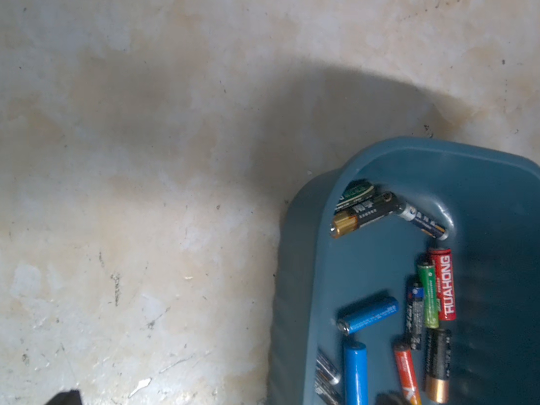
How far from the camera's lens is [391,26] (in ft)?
0.786

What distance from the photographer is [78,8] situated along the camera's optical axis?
0.168 meters

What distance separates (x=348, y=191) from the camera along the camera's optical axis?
0.705 feet

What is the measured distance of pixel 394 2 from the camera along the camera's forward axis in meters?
0.241

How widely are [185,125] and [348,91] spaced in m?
0.110

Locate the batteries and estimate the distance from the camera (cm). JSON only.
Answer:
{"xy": [356, 381], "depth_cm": 21.4}

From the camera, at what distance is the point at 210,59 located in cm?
19.3

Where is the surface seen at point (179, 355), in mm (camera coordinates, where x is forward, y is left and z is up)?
(184, 53, -84)

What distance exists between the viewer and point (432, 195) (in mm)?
244

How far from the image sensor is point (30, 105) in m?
0.159

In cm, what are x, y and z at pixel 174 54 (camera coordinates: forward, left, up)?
(18.5, 5.5, 7.7)

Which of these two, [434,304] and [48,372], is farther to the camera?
[434,304]

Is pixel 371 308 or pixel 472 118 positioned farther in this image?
pixel 472 118

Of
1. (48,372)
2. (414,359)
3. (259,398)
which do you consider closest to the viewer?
(48,372)

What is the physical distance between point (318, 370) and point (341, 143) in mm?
139

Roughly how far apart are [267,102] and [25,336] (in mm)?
180

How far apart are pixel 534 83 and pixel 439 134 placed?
10.7 centimetres

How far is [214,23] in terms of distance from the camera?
194mm
